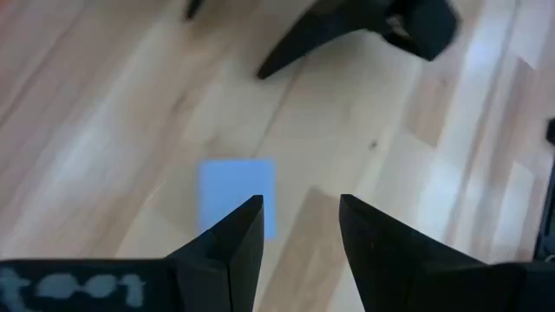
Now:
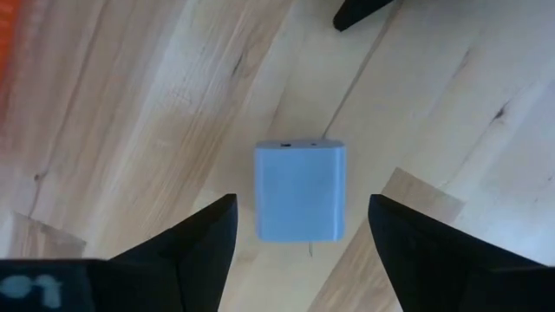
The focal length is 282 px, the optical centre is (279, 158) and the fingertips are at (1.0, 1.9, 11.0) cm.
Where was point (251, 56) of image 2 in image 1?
[189, 98]
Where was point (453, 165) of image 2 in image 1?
[350, 182]
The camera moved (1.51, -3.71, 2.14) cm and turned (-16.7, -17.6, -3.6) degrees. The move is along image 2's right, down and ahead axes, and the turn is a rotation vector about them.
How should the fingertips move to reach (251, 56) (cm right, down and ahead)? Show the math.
In image 1: (189, 98)
Lens distortion: small
With the camera's turn undone = (189, 98) rotated by (16.7, 17.6, 3.6) degrees = (281, 5)
Parallax in y = 5 - 56 = -51 px
Pixels from centre = 5 - 158 = -153 px
Depth = (focal length × move down - pixels from centre × move ahead) / parallax = (282 × (-3.71) - (-153) × 2.14) / (-51) = (-1046.22 - (-327.42)) / (-51) = -718.8 / (-51) = 14.1 cm
Right of the camera = (x - centre x) × depth / focal length = (251 - 279) × 14.1 / 282 = -1.4 cm
Down from the camera = (y - centre y) × depth / focal length = (56 - 158) × 14.1 / 282 = -5.1 cm
Offset = (right, down, depth) - fingertips = (-1.4, -5.1, 14.1) - (1.0, 1.9, 11.0) = (-2.4, -7.0, 3.1) cm
Would closing now pinch that exact spot? no
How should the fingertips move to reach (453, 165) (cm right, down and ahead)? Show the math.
In image 1: (350, 182)
Lens distortion: small
With the camera's turn undone = (350, 182) rotated by (16.7, 17.6, 3.6) degrees = (457, 104)
Parallax in y = 104 - 165 = -61 px
Pixels from centre = 104 - 158 = -54 px
Depth = (focal length × move down - pixels from centre × move ahead) / parallax = (282 × (-3.71) - (-54) × 2.14) / (-61) = (-1046.22 - (-115.56)) / (-61) = -930.66 / (-61) = 15.3 cm
Right of the camera = (x - centre x) × depth / focal length = (453 - 279) × 15.3 / 282 = 9.4 cm
Down from the camera = (y - centre y) × depth / focal length = (165 - 158) × 15.3 / 282 = 0.4 cm
Offset = (right, down, depth) - fingertips = (9.4, 0.4, 15.3) - (1.0, 1.9, 11.0) = (8.4, -1.5, 4.3) cm
Would closing now pinch that exact spot? no
